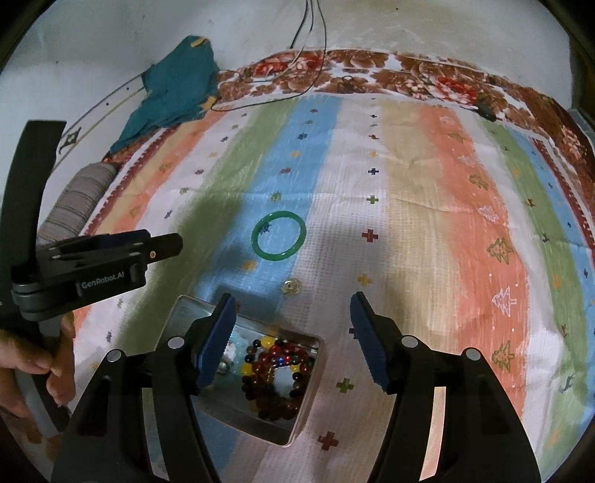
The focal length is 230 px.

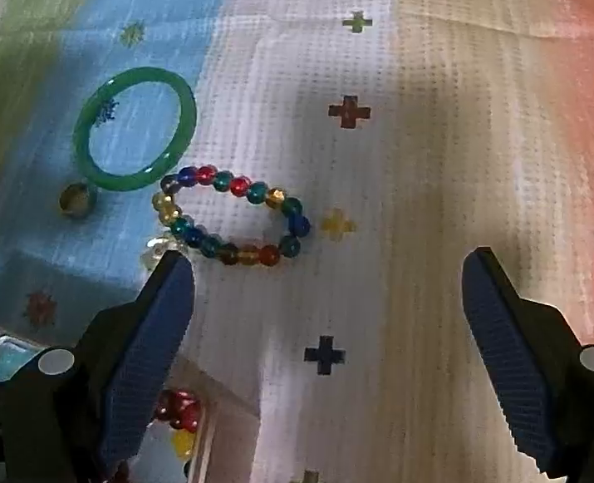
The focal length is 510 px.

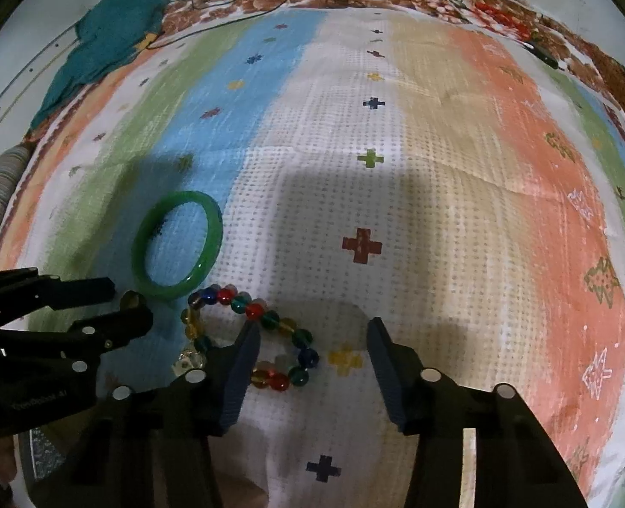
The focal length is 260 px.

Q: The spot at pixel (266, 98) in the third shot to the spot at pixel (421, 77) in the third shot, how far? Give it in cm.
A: The vector from the spot at pixel (266, 98) in the third shot to the spot at pixel (421, 77) in the third shot has a length of 14.8 centimeters.
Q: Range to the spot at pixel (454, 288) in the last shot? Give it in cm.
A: The distance from the camera to the spot at pixel (454, 288) in the last shot comes out to 11.8 centimeters.
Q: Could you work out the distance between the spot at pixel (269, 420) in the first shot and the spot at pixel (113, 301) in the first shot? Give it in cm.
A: A string stretched from the spot at pixel (269, 420) in the first shot to the spot at pixel (113, 301) in the first shot would measure 29.3 centimeters.
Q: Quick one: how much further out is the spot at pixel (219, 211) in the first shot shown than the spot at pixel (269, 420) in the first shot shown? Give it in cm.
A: Seen from the camera, the spot at pixel (219, 211) in the first shot shown lies further off than the spot at pixel (269, 420) in the first shot shown by about 17.3 centimeters.
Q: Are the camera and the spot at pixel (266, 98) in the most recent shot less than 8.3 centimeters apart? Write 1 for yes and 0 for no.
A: 0
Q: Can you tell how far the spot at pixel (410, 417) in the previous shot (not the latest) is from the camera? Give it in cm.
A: The depth of the spot at pixel (410, 417) in the previous shot (not the latest) is 18.9 centimeters.
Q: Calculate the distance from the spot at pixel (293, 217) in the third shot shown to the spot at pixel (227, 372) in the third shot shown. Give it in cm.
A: The 3D distance between the spot at pixel (293, 217) in the third shot shown and the spot at pixel (227, 372) in the third shot shown comes to 9.1 centimeters.
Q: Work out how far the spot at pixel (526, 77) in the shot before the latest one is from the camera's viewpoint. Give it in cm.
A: Relative to the camera, the spot at pixel (526, 77) in the shot before the latest one sits at a depth of 23.0 centimeters.
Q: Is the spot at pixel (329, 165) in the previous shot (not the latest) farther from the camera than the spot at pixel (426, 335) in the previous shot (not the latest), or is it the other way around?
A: As for the spot at pixel (329, 165) in the previous shot (not the latest) and the spot at pixel (426, 335) in the previous shot (not the latest), the farther away is the spot at pixel (329, 165) in the previous shot (not the latest).
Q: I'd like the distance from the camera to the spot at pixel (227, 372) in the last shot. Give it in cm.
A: Seen from the camera, the spot at pixel (227, 372) in the last shot lies at a depth of 7.6 centimeters.
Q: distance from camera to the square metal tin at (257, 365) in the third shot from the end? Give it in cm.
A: Looking through the camera, the square metal tin at (257, 365) in the third shot from the end is about 20.3 centimeters away.
